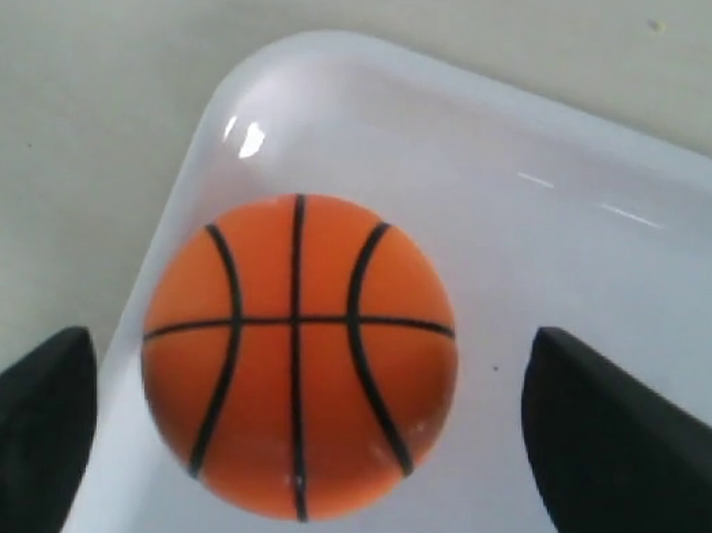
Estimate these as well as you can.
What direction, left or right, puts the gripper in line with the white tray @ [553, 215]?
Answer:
right
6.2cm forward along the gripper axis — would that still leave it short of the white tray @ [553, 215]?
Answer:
no
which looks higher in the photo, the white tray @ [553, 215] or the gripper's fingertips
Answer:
the white tray @ [553, 215]
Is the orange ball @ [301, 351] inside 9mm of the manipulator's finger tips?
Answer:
no
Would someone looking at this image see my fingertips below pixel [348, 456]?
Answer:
no
